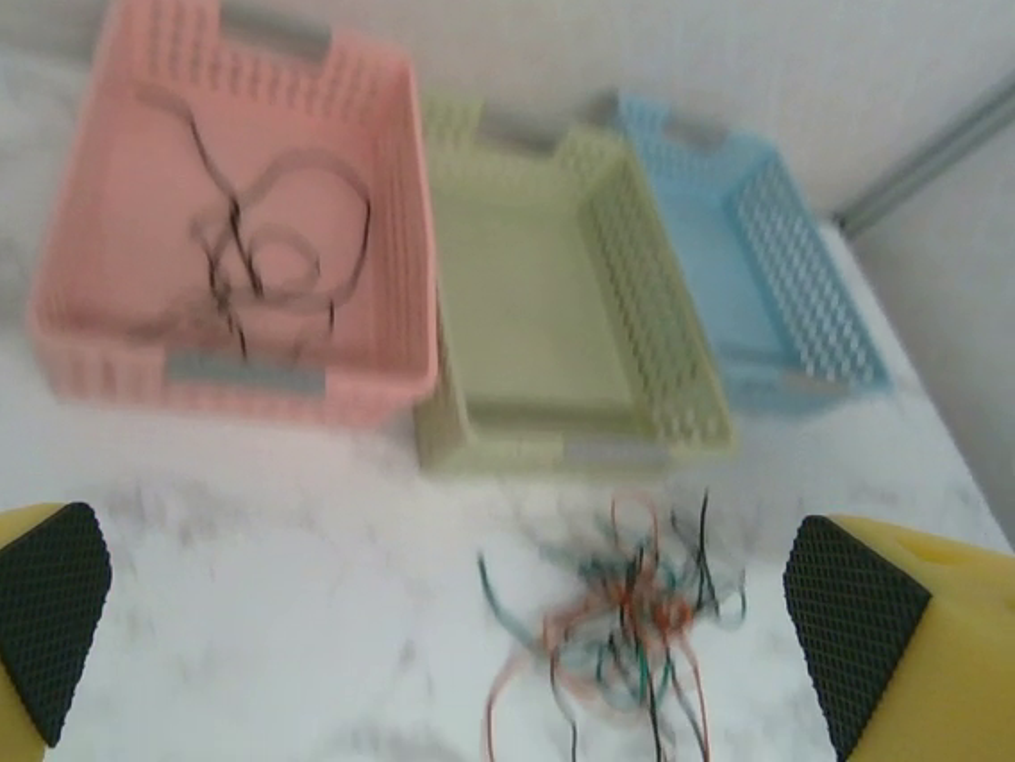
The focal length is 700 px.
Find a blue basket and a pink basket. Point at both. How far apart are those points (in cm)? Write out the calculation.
Blue basket: at (787, 331), depth ≈ 67.7 cm
Pink basket: at (238, 256), depth ≈ 47.9 cm
Difference in the image plane ≈ 48.0 cm
Depth difference = 67.7 - 47.9 = 19.8 cm
Distance = √(difference in the image plane² + depth difference²) = √(48.0² + 19.8²) = 51.9 cm
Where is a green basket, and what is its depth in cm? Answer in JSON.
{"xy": [576, 360], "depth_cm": 55.9}
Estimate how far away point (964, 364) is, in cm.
78.5
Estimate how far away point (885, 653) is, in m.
0.075
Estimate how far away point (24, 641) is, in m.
0.078
